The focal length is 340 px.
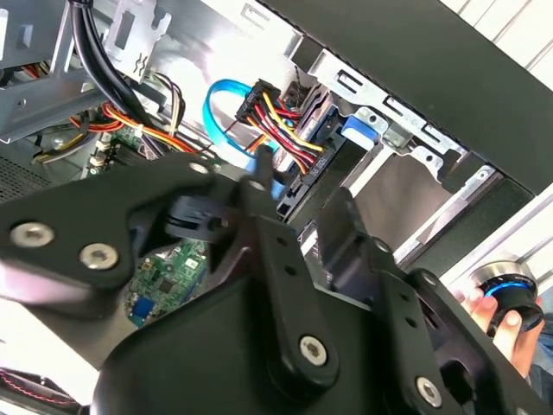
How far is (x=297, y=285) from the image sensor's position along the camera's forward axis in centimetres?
7.8

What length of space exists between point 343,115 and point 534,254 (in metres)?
0.341

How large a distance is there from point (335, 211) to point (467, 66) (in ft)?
0.256

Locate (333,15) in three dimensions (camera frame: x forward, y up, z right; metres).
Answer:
(0.132, 0.074, 0.022)

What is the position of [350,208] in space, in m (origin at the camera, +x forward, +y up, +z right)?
(0.141, -0.001, 0.031)

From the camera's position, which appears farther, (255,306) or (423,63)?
(423,63)

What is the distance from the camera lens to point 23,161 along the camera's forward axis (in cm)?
33.2

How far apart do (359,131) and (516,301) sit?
12.21 inches

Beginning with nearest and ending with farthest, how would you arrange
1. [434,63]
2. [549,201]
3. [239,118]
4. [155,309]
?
1. [434,63]
2. [239,118]
3. [549,201]
4. [155,309]

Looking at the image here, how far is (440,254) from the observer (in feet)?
0.588

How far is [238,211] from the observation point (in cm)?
10.6

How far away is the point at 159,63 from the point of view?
0.312 m

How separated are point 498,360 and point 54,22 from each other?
0.335m

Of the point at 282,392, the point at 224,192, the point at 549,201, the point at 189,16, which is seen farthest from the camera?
the point at 549,201

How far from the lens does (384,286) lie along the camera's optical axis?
0.096 metres

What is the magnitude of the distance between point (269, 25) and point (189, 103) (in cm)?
20.7

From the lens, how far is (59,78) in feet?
0.723

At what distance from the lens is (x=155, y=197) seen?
89 millimetres

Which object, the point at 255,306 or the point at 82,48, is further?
the point at 82,48

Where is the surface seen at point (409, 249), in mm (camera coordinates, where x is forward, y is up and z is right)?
(187, -24, 73)

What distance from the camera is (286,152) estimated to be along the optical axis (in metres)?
0.186

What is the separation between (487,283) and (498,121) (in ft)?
0.974
